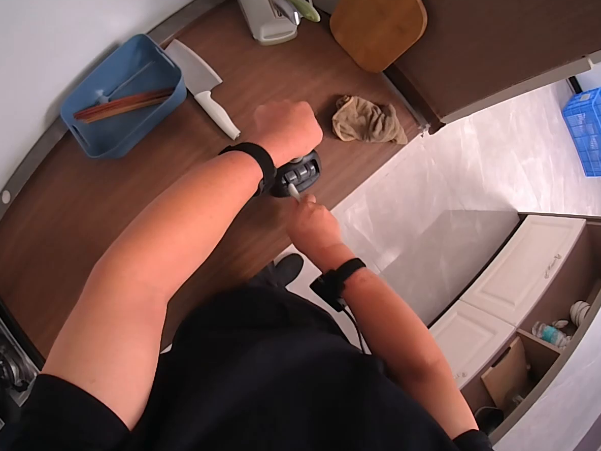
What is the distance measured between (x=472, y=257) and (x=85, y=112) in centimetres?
177.4

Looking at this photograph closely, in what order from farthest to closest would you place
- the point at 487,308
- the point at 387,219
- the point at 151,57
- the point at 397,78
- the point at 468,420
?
the point at 387,219 → the point at 487,308 → the point at 397,78 → the point at 151,57 → the point at 468,420

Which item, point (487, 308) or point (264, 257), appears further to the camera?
point (487, 308)

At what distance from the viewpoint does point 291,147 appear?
15.25 inches

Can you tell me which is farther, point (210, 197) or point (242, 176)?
point (242, 176)

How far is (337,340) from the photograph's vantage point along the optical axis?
36.3 centimetres

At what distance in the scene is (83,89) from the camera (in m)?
0.479

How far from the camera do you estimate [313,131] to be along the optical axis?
1.393 ft

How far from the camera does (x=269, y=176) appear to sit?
1.196ft

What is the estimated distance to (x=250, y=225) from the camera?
1.948ft

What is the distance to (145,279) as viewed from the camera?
0.231 m

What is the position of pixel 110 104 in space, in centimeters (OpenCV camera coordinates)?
(-39.2, -26.3, 53.7)

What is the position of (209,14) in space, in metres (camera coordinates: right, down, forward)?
(-0.196, -0.493, 0.581)

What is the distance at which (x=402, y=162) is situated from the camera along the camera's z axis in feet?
4.852

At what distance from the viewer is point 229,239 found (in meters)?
0.580

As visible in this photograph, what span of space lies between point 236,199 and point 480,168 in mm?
1678

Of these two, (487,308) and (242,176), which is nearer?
(242,176)

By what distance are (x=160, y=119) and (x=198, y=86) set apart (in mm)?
108

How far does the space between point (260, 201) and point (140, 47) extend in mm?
426

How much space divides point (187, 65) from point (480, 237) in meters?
1.631

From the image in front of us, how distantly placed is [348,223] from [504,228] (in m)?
1.026

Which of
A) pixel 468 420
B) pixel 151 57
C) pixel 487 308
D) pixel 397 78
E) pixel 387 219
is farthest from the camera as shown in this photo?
pixel 387 219

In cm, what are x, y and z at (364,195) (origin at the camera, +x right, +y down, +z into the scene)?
(30.0, -14.1, 143.7)
